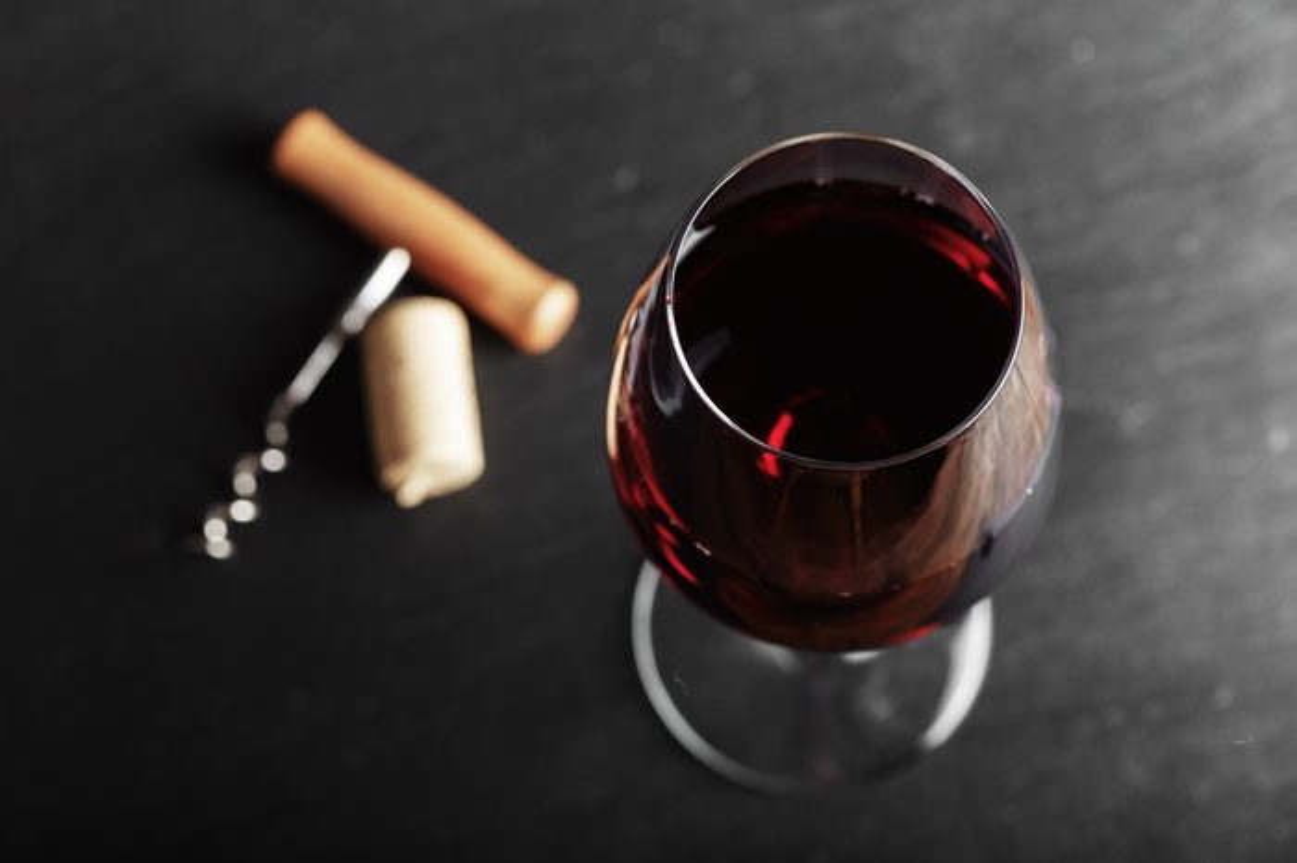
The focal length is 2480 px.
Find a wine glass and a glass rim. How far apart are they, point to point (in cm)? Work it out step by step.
Wine glass: at (831, 456), depth ≈ 47.5 cm
Glass rim: at (873, 143), depth ≈ 44.4 cm
Gap in the image plane ≈ 5.7 cm
Depth gap = 47.5 - 44.4 = 3.1 cm
Distance = sqrt(gap in the image plane^2 + depth gap^2) = sqrt(5.7^2 + 3.1^2) = 6.5 cm
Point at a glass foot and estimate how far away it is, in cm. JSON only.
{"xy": [803, 693], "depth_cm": 57.3}
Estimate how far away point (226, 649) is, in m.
0.56
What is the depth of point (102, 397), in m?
0.57
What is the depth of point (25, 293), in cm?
58.2
